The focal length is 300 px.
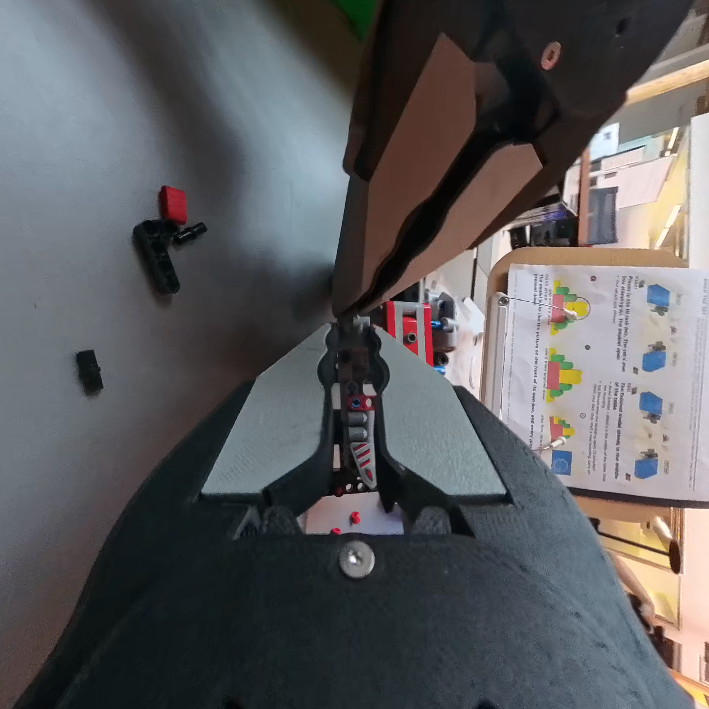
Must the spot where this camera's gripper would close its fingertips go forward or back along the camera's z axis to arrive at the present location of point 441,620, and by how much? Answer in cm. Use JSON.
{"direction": "back", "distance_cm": 11.0}

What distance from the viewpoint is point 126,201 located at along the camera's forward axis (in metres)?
0.127

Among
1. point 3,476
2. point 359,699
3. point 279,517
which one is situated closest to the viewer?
point 359,699

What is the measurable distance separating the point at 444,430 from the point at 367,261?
0.074m

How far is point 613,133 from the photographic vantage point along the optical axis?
3923 mm

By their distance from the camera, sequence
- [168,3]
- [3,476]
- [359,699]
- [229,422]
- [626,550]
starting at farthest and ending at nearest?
[626,550], [168,3], [3,476], [229,422], [359,699]

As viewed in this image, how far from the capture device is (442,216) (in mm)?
118

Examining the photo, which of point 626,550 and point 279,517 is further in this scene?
point 626,550

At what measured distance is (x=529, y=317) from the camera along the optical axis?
0.384 meters

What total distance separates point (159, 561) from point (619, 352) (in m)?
0.487

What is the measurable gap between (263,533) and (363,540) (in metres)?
0.020

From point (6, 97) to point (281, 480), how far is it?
0.156 meters

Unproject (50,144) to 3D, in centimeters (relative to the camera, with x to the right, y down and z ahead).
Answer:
(-11.1, -7.6, 10.8)

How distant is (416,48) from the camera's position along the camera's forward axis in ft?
0.266

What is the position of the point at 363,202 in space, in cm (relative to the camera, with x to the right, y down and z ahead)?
(0.3, -5.4, 10.6)

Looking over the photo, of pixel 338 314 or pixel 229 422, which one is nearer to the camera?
pixel 229 422

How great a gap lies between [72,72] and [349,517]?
31.1 centimetres

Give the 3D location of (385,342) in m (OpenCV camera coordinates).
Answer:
(0.012, -0.005, 0.117)

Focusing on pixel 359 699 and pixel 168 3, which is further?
pixel 168 3

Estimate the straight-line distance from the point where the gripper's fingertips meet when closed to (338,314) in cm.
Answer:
1.2

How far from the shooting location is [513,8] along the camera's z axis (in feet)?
0.256

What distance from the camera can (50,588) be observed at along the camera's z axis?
11.3cm

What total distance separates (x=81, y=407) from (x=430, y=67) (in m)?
0.169

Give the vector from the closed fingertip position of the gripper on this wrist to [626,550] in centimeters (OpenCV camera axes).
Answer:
(402.1, 291.4, 425.1)

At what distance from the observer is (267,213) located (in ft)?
0.601

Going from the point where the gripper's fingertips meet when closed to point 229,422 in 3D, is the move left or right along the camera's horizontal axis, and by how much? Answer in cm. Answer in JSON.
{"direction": "left", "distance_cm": 3.3}

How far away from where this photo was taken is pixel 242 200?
169 mm
